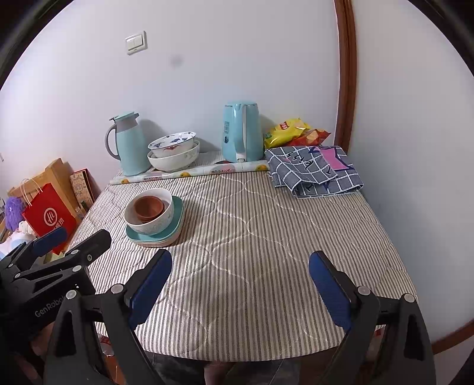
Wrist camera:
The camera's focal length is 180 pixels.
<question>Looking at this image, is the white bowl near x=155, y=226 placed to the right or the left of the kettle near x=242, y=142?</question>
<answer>left</answer>
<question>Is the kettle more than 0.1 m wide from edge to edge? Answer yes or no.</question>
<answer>yes</answer>
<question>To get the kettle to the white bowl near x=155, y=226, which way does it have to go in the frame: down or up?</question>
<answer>down</answer>
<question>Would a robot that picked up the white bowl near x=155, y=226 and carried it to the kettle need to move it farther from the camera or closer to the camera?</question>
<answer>farther</answer>
